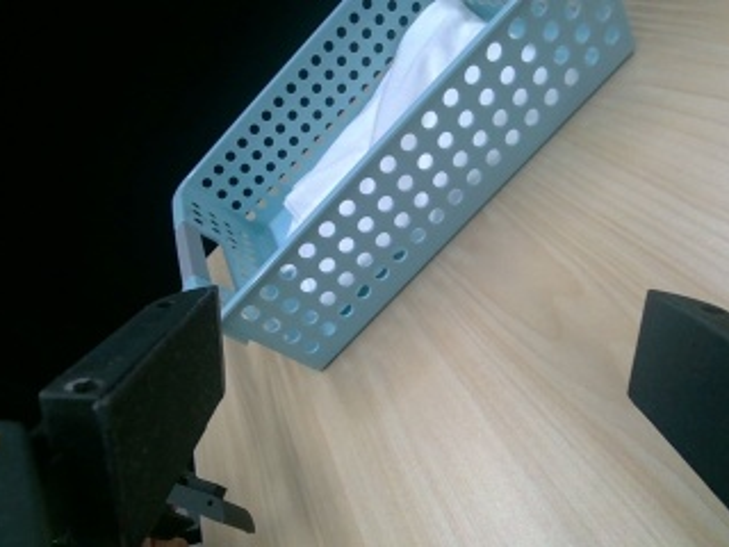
how about the folded white cloth at (397, 92), is it farther than 700 millimetres from the camera
no
From this vantage point, how far off is the spot at pixel (158, 429)? Give it in millimeters.
72 millimetres
If you stretched a string from the folded white cloth at (397, 92) straight to the blue perforated basket at (397, 217), how long would it be? Give it in millimeters.
133 millimetres
Which one is less deep in the scene, the blue perforated basket at (397, 217) or the spot at pixel (670, 454)?
the spot at pixel (670, 454)
How far does the spot at pixel (297, 390) lie from the point of view of this shot? Give it in millimeters.
317 millimetres
What distance is the spot at pixel (604, 215) from the camera at? Give it in millimeters.
237 millimetres
whether the spot at pixel (297, 525) is farther from the viewer than the spot at pixel (181, 418)
yes
Distance of the spot at pixel (242, 516) from the lens? Give it in millimeters.
219 millimetres
